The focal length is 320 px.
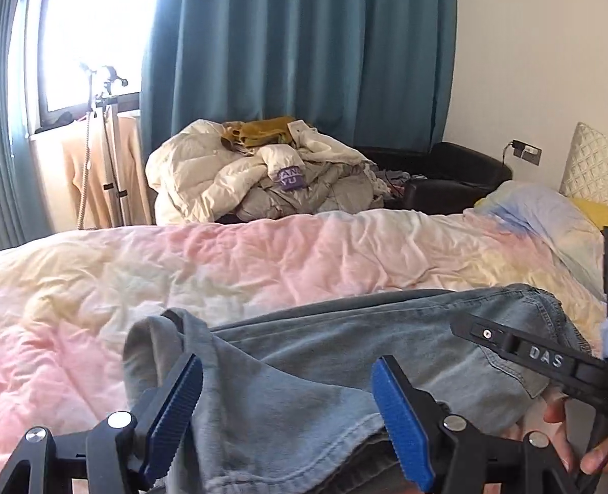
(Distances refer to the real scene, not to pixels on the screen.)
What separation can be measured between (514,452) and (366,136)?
1802 mm

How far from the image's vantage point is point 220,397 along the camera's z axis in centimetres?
22.0

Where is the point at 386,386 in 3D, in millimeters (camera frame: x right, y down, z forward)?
(28, 47, 96)

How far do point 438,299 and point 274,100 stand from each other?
4.380 ft

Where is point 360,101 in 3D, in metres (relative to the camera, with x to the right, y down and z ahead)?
(0.315, -0.802, 1.570)

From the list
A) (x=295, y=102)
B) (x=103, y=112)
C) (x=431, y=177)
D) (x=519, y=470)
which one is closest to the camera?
(x=519, y=470)

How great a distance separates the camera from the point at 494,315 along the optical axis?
41.6cm

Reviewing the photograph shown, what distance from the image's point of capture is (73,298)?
372 millimetres

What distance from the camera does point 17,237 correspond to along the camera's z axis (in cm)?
114.8

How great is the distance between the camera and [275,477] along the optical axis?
179mm

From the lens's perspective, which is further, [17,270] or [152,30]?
[152,30]

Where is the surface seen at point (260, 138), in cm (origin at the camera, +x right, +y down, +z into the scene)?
(-15.6, -40.7, 111.5)

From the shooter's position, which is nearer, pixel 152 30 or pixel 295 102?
pixel 152 30

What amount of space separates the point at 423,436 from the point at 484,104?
6.334 feet

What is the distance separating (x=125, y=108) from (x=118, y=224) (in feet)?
1.962

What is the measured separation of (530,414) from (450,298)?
21.9 centimetres

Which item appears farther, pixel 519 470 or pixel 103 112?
pixel 103 112

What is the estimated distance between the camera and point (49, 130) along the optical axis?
116.8 centimetres

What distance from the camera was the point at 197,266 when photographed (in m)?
0.499

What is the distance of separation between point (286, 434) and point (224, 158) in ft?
3.664

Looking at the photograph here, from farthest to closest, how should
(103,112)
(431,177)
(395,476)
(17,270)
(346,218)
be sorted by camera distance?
(431,177), (103,112), (346,218), (17,270), (395,476)

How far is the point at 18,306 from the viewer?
1.100 ft

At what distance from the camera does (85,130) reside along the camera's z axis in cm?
107.3
